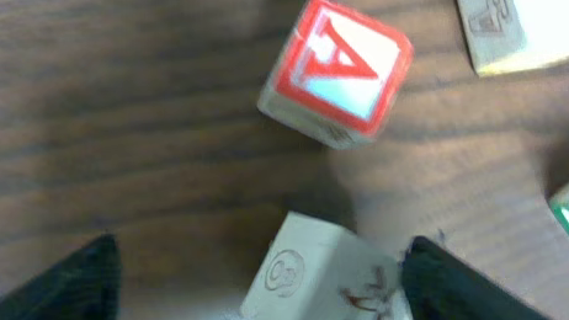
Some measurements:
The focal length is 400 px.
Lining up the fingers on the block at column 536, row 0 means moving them 82 millimeters to the right and 51 millimeters up.
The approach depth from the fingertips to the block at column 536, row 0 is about 50 millimeters.
